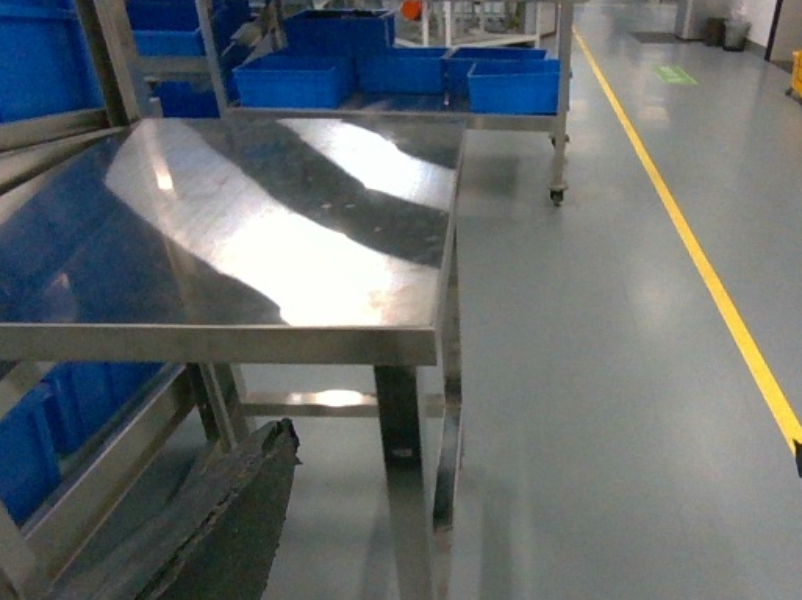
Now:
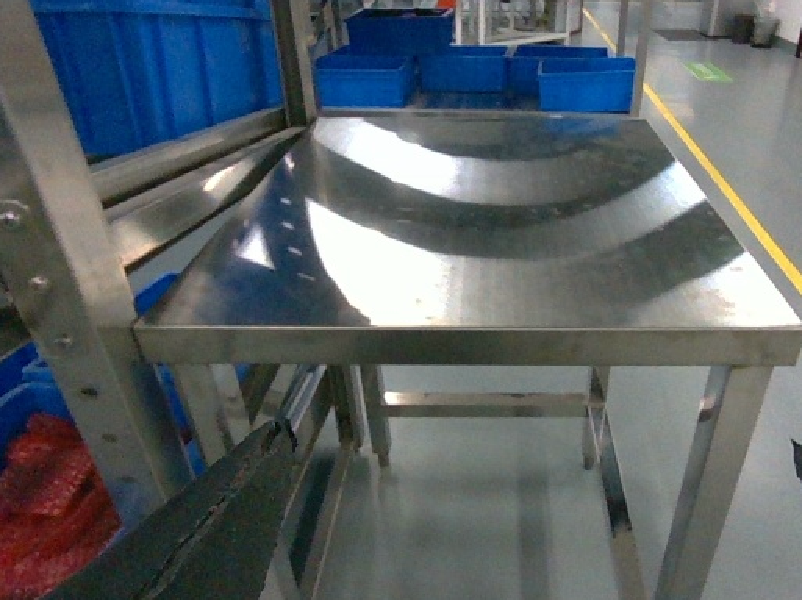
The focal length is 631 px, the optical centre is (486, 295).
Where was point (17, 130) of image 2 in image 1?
out of view
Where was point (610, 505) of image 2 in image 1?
[440, 504]
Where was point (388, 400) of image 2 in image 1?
[250, 400]
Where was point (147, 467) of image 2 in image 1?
out of view
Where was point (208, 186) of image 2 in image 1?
out of view
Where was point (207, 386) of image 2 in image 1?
out of view
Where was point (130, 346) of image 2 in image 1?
out of view
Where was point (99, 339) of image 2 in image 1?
out of view
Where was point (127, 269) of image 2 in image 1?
out of view
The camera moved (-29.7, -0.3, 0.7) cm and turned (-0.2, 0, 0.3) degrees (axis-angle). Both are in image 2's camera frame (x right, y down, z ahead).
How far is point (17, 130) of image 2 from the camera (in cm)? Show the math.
Same point in image 1: out of view, so can't triangulate
Depth by eye ≈ 37.9 cm
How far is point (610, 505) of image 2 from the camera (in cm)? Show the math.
Same point in image 1: (440, 504)
Lens distortion: small
Without the rotation = (440, 504) rotated by (0.2, 0, -0.3) degrees = (441, 502)
Disparity in x = 441 - 610 = -169 px
Pixels from centre = 441 - 486 = -45 px
Depth = (focal length * move right - pixels from centre * move ahead) / disparity = (631 * (-29.7) - (-45) * 0.7) / (-169) = (-18740.7 - (-31.5)) / (-169) = -18709.2 / (-169) = 110.7 cm
